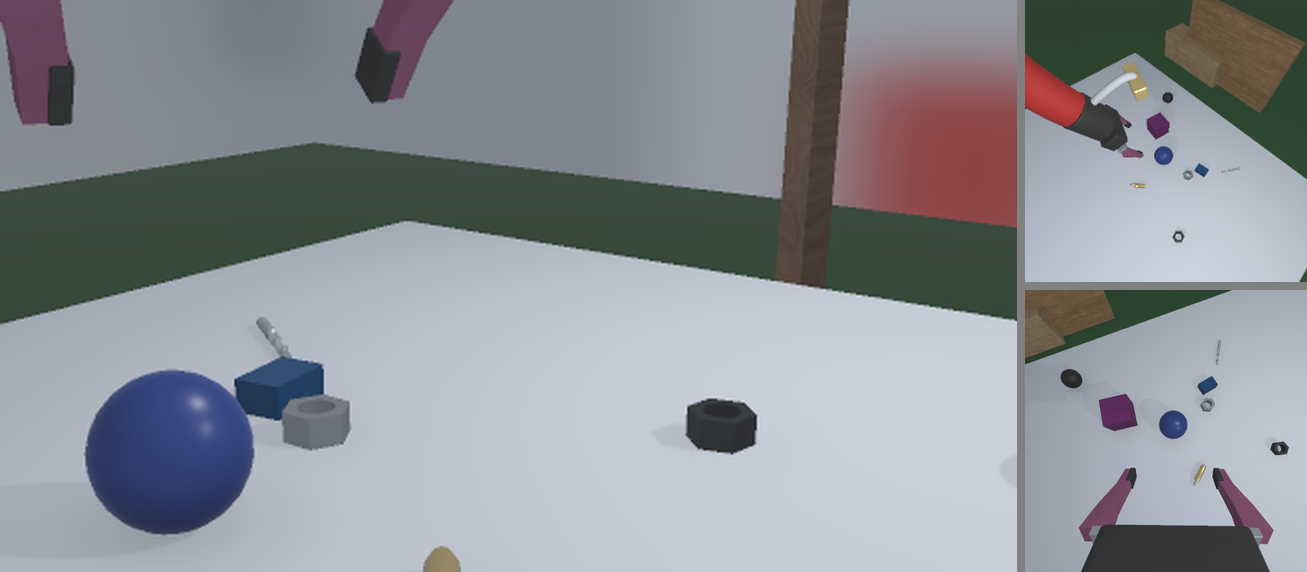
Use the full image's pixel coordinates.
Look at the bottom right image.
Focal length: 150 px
Input: Which one is less deep in the scene, the ball at (1173, 424) or the nut at (1207, 401)?
Output: The ball.
Input: Which one is less deep in the scene, the point at (1071, 402) or the block at (1118, 413)?
Output: The block at (1118, 413).
Input: Which one is less deep in the scene, the plug at (1199, 474) or the point at (1041, 418)?
Output: The plug at (1199, 474).
